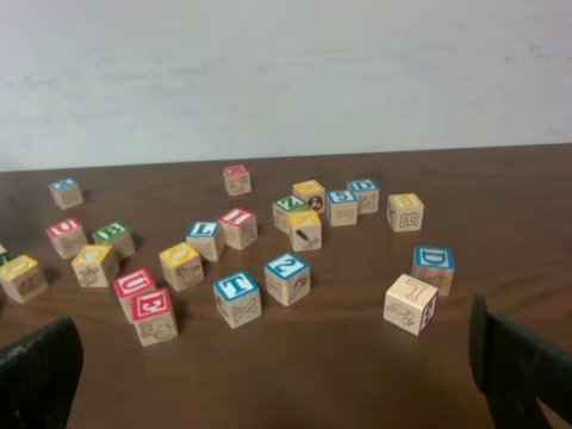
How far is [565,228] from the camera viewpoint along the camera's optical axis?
420 millimetres

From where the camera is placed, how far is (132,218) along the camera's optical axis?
0.48 m

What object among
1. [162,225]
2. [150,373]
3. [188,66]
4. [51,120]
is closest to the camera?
[150,373]

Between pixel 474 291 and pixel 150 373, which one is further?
pixel 474 291

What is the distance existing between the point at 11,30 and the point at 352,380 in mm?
632

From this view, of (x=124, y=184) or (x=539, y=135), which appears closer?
(x=124, y=184)

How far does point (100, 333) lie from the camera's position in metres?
0.32

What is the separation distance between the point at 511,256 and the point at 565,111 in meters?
0.35

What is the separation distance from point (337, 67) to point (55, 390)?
1.801 ft

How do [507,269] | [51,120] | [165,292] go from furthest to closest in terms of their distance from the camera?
[51,120] → [507,269] → [165,292]

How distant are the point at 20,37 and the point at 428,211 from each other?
60.6 centimetres

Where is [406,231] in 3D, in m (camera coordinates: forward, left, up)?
(0.429, -0.132, -0.019)

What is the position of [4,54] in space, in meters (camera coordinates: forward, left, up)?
(0.546, 0.413, 0.235)

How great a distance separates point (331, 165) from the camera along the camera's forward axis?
0.59 metres

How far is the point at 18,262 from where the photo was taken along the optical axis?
0.36 m

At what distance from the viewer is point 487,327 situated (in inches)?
3.65

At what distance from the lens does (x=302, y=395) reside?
0.27 metres

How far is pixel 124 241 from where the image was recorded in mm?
406

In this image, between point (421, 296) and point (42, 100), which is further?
point (42, 100)

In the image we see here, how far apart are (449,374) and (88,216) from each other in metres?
0.45

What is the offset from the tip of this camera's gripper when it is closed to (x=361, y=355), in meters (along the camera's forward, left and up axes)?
(0.199, -0.060, -0.072)

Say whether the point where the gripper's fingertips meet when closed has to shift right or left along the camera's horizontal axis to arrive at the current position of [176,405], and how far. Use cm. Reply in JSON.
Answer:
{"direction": "left", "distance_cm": 7.2}

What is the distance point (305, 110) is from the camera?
1.923ft

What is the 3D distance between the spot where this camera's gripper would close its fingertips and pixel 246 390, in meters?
0.20

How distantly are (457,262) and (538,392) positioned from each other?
32.6 cm

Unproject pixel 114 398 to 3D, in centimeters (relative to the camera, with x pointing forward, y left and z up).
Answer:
(27.2, 12.3, -13.2)

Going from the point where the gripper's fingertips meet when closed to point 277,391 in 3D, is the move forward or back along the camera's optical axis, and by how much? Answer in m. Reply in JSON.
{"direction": "forward", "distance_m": 0.177}
